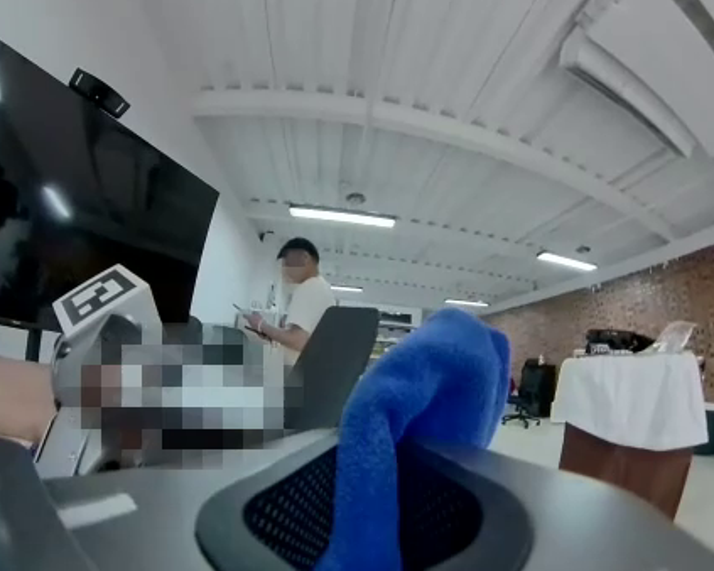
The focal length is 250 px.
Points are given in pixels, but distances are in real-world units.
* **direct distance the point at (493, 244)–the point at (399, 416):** 4.1m
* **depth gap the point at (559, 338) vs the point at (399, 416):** 3.9m
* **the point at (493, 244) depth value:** 3.6m
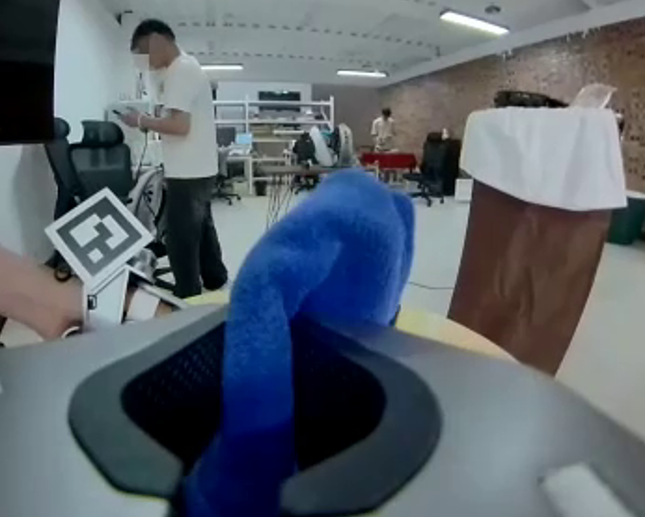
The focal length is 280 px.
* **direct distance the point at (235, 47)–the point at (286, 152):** 2.1m
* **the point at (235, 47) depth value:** 3.6m
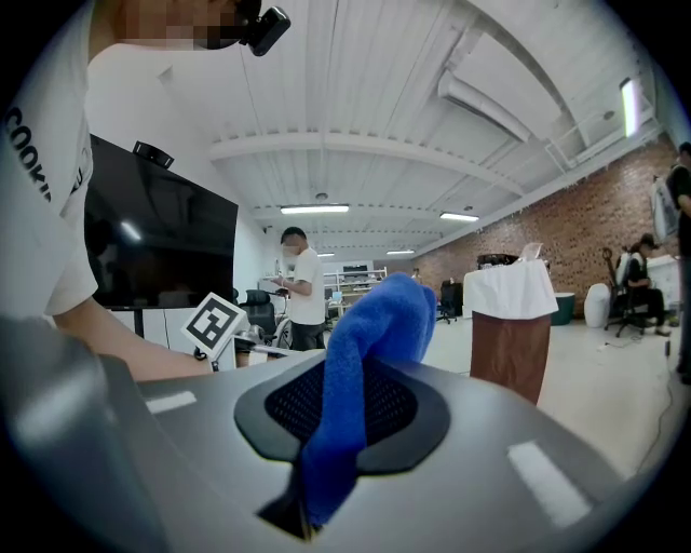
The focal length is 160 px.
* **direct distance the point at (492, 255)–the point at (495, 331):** 0.9m
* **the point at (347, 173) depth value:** 2.4m
